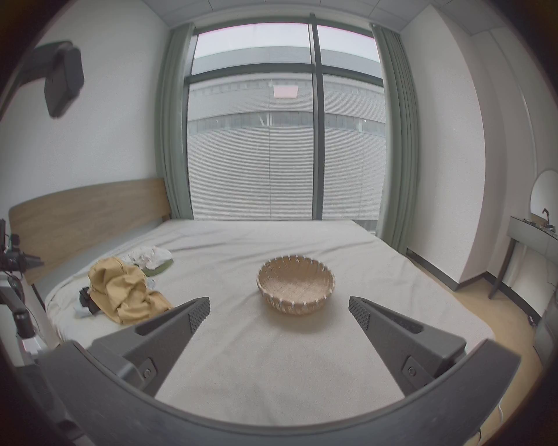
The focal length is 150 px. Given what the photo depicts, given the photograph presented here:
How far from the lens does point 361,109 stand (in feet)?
3.95

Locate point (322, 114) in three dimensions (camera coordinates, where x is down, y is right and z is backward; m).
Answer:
(-1.037, 0.426, -1.216)

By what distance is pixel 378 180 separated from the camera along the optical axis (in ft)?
4.53

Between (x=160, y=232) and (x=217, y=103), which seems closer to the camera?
(x=160, y=232)

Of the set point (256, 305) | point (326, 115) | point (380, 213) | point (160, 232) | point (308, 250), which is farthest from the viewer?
point (380, 213)

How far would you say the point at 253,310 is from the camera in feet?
1.47

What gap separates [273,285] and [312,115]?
160.1 cm

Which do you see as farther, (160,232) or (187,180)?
(187,180)

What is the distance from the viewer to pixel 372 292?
490 mm

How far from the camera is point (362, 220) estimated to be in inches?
59.48

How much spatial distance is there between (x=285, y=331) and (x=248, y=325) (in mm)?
111

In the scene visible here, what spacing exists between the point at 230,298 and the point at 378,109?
2.07 metres

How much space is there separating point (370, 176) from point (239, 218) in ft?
4.80

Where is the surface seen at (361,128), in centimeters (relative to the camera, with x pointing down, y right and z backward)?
(-96.7, 85.1, -125.6)

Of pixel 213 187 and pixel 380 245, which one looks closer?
pixel 380 245

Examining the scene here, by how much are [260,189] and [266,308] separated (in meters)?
1.25

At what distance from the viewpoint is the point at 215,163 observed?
1.46 meters

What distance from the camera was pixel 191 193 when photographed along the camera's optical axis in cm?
151.4

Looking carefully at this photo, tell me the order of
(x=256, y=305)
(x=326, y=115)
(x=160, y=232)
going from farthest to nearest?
(x=326, y=115), (x=160, y=232), (x=256, y=305)

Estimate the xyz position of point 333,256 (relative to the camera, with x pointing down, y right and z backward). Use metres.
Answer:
(0.181, 0.302, -0.780)

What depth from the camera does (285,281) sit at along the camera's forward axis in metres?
0.59

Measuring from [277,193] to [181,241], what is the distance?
1002 millimetres

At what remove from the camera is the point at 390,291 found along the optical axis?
48.2cm
